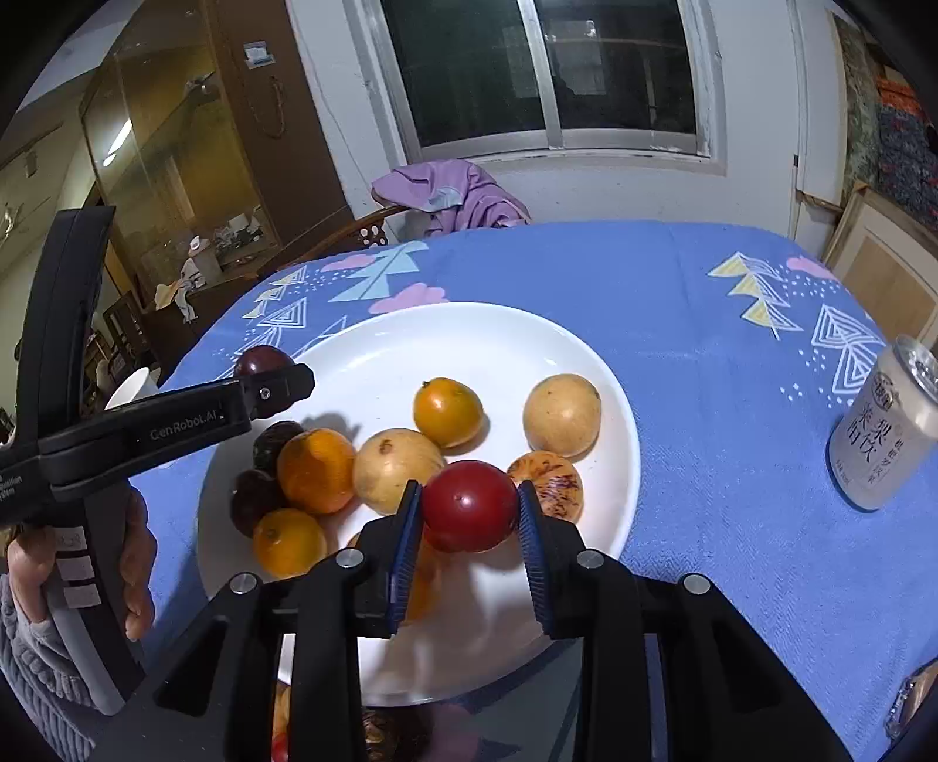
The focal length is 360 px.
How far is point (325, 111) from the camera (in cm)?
92.5
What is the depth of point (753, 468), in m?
0.156
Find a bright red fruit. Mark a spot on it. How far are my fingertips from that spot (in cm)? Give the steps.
Where the fingertips would meet: pixel (474, 499), depth ≈ 12.9 cm
Bright red fruit: pixel (471, 506), depth ≈ 10.3 cm
Ahead = object depth - fingertip depth = 10.3 - 12.9 = -2.6 cm
Right of the fingertips ≈ -0.1 cm
Down from the fingertips ≈ -0.5 cm
Total distance = √(ahead² + right² + down²) = √((-2.6)² + (-0.1)² + (-0.5)²) = 2.6 cm
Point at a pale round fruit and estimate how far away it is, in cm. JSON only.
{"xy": [561, 415], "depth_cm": 16.6}
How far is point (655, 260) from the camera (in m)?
0.315
